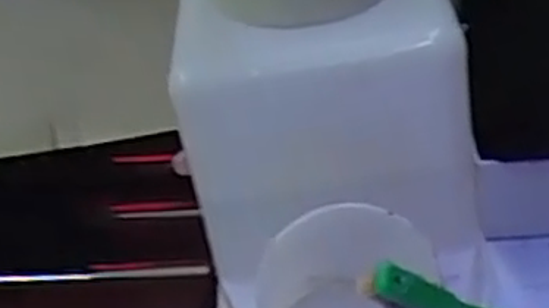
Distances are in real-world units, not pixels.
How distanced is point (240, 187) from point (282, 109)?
4.3 centimetres

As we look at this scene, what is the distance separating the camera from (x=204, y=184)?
17.79 inches

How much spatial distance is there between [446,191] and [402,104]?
5.2 cm

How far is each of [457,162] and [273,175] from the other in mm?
87

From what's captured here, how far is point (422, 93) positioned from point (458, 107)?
0.020m

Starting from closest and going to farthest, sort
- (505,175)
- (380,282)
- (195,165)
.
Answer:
(380,282), (195,165), (505,175)

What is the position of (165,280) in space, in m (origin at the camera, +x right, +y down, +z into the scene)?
(-0.069, 0.080, 0.621)

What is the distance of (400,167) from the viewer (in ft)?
1.474

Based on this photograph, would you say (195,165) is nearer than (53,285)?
Yes

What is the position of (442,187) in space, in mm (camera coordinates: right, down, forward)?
(79, 16, 457)

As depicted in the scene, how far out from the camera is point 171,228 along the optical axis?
0.685m

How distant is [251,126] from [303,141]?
2.4 centimetres

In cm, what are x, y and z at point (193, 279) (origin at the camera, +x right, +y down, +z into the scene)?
(-5.1, 7.9, 61.4)

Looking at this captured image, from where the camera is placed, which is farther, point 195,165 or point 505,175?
point 505,175

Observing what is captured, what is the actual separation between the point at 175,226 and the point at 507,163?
0.266 meters

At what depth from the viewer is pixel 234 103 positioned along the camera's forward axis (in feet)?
1.395

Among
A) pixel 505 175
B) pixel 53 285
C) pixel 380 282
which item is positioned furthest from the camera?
pixel 53 285

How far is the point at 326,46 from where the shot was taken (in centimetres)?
42.7

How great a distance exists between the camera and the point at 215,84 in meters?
0.426

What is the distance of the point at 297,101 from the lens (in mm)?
427

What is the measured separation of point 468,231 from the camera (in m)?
0.468

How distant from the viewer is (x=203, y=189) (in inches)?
17.92
